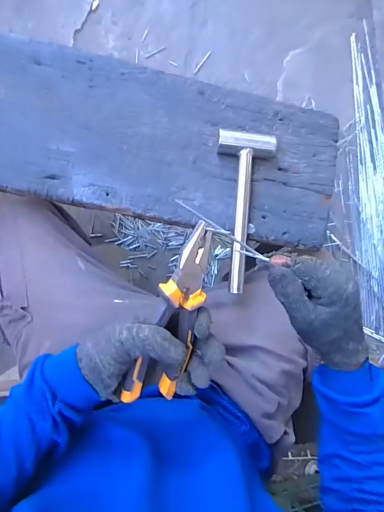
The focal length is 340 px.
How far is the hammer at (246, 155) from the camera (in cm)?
55.0
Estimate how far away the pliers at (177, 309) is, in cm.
34.6
